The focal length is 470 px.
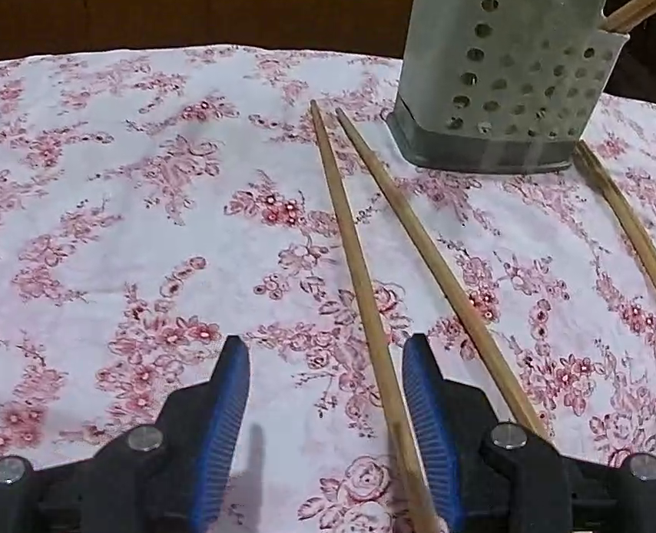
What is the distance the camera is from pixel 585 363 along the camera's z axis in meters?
0.19

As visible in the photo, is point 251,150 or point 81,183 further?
point 251,150

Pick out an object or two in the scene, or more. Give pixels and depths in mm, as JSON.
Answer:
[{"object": "grey-green perforated utensil holder", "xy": [506, 71], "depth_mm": 225}]

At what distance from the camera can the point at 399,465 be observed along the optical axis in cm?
15.4

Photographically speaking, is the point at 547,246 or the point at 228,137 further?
the point at 228,137

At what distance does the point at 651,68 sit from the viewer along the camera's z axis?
1077mm

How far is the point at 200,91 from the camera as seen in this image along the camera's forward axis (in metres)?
0.30

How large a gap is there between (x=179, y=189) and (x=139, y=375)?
0.11 m

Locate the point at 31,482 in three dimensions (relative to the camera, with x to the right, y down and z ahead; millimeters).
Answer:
(-53, 40, 67)

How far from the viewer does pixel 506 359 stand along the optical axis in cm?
18.8

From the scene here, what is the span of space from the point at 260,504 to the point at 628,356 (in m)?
0.18

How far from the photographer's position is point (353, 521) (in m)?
0.14

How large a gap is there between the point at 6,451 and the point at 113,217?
125 mm

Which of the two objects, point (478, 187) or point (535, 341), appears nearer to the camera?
point (535, 341)

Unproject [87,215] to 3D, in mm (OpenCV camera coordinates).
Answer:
(-121, -24, 215)

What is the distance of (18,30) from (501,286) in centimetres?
160.6

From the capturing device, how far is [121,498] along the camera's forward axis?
0.07 metres

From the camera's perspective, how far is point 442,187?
26.1 centimetres
